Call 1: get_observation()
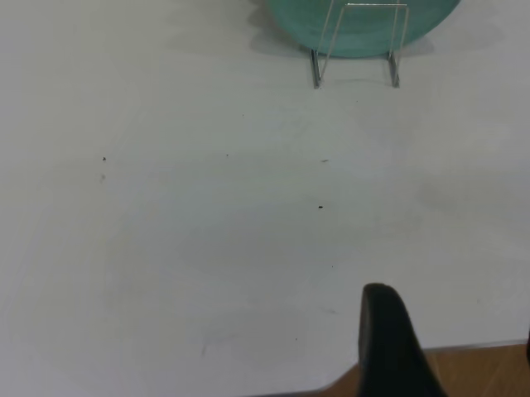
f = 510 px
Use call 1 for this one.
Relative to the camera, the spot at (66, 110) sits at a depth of 515mm.
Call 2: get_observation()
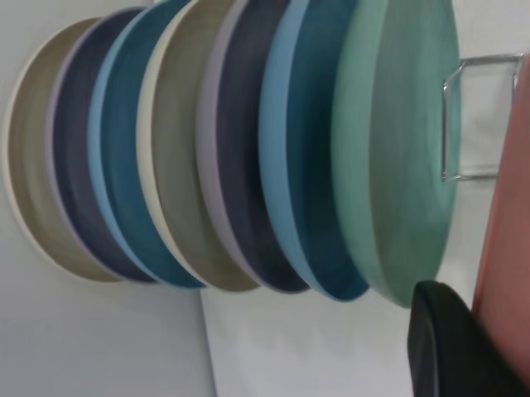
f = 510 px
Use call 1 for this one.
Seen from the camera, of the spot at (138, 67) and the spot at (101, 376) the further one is the spot at (138, 67).
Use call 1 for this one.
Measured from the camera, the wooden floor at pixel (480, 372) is 408mm away.
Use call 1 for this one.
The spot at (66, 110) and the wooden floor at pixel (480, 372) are 449mm apart.
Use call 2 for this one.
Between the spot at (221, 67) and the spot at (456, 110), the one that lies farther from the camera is the spot at (456, 110).
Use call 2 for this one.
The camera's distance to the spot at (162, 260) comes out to 311mm.
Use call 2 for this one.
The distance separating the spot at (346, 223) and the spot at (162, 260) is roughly 131mm.
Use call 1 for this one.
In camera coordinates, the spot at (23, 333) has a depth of 416mm.
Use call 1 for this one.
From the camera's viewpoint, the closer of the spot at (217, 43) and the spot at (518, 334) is the spot at (518, 334).
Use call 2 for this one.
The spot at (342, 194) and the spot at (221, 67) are 91mm apart.
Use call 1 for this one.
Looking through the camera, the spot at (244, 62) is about 547mm away.
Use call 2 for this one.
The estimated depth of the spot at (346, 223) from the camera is 233mm.
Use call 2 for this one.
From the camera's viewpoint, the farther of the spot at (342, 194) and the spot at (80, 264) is the spot at (80, 264).
